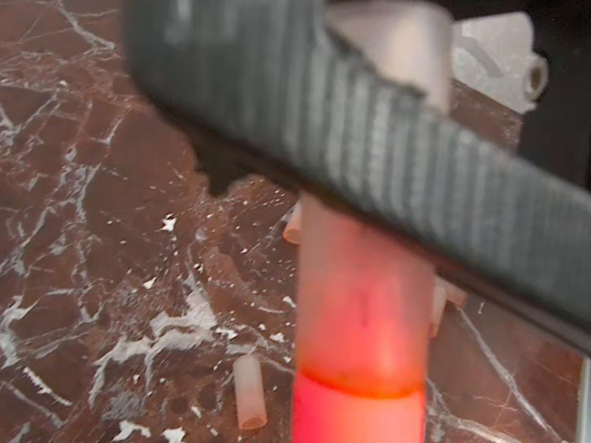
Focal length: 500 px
Prompt: Where along the depth axis is the spot at pixel (255, 433), counting from the camera?
(A) 14 centimetres
(B) 40 centimetres
(C) 28 centimetres
(D) 20 centimetres
Response: C

Prompt: Where along the depth axis is the spot at pixel (130, 349), counting from the camera?
(A) 17 centimetres
(B) 9 centimetres
(C) 30 centimetres
(D) 5 centimetres
Response: C

Prompt: Where along the depth axis is the spot at pixel (558, 80), counting from the camera?
(A) 8 centimetres
(B) 5 centimetres
Response: A

Prompt: Where along the depth axis is the spot at pixel (463, 393), counting from the camera?
(A) 49 centimetres
(B) 32 centimetres
Response: B

Prompt: Where along the depth axis is the spot at pixel (396, 396), counting from the camera?
(A) 9 centimetres
(B) 6 centimetres
Response: B

Prompt: Where along the depth axis is the spot at pixel (27, 22), counting from the camera?
(A) 48 centimetres
(B) 99 centimetres
Response: A

Prompt: Give the 3D distance separating the spot at pixel (255, 433) and the spot at pixel (396, 396).
(A) 75 centimetres
(B) 43 centimetres
(C) 14 centimetres
(D) 24 centimetres
Response: D

